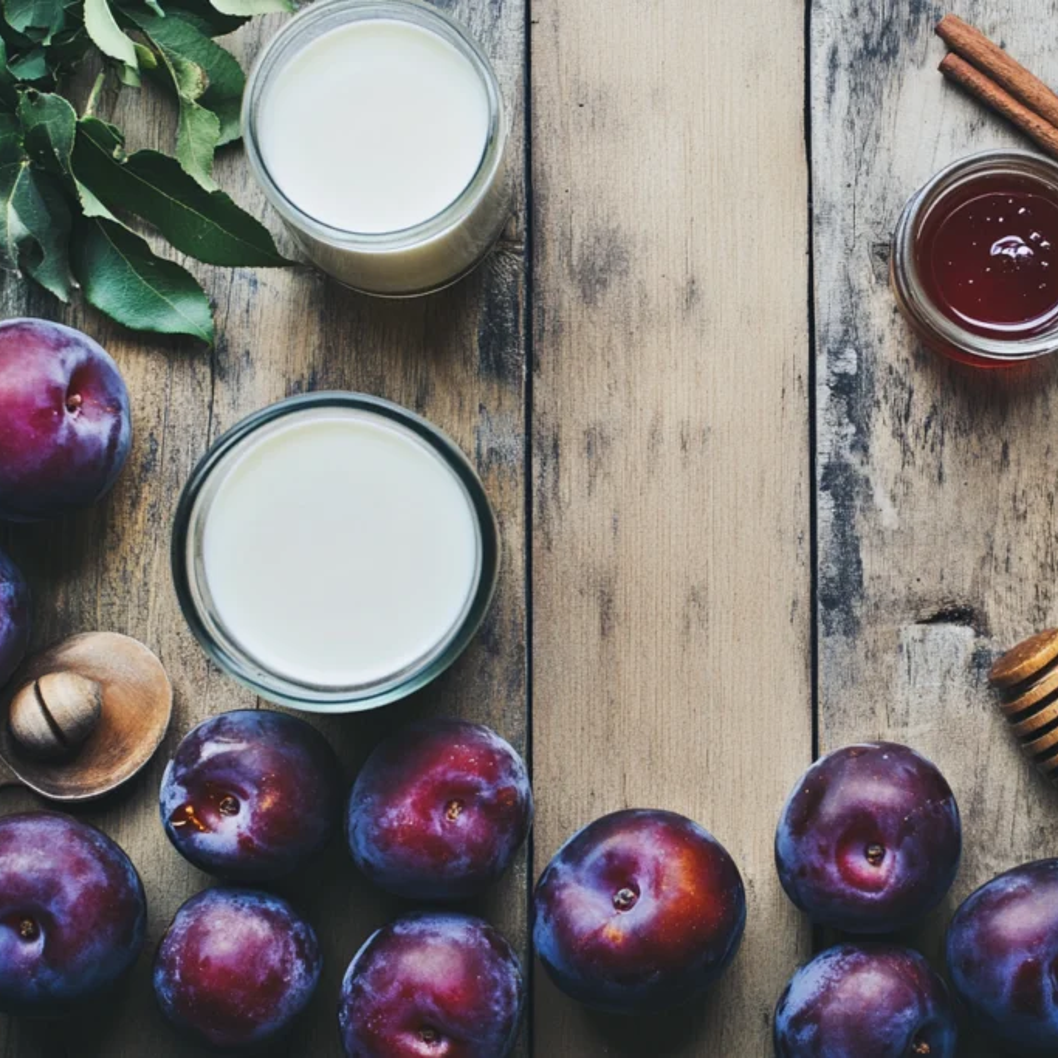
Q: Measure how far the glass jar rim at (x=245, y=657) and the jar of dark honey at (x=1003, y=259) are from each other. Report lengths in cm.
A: 21.5 centimeters.
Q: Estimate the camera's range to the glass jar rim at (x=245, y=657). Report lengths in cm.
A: 47.1 centimeters.
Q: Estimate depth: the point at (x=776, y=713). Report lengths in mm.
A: 522 millimeters.
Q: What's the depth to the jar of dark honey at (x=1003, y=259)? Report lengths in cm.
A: 51.3 centimeters.
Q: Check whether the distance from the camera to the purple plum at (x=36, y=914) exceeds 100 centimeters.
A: No.
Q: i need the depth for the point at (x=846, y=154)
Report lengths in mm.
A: 526 millimeters.
